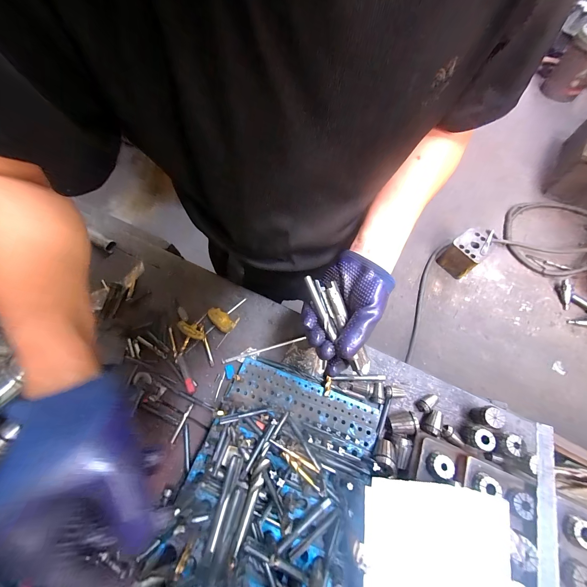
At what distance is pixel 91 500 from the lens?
0.156 meters

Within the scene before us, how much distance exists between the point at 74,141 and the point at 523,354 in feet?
5.465

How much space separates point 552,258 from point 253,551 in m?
1.958

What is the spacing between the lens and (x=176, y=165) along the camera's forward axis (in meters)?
0.256

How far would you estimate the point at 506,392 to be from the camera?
109.7 cm

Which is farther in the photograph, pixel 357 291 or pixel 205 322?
pixel 205 322

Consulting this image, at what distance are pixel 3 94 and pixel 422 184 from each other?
407 mm

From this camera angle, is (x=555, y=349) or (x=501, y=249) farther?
(x=501, y=249)

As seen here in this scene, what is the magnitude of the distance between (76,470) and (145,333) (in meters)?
0.346

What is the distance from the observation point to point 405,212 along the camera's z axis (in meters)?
0.342

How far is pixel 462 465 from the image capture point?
353 millimetres

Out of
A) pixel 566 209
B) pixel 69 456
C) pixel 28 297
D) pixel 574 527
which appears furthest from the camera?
pixel 566 209

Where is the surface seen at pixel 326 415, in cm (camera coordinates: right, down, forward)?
(5.0, 18.9, 39.8)

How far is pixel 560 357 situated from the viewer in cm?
120.5

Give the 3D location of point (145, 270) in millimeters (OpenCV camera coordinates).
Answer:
(-291, -46, 509)

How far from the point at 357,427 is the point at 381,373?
98mm

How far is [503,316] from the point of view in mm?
1309

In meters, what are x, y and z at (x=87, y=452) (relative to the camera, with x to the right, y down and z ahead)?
(-0.126, 0.097, 0.158)

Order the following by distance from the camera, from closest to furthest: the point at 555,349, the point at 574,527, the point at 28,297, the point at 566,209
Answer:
the point at 28,297
the point at 574,527
the point at 555,349
the point at 566,209

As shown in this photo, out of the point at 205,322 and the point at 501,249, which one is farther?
the point at 501,249

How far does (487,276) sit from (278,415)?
150.6cm

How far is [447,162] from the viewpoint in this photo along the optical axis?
335 millimetres

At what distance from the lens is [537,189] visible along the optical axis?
1662 millimetres
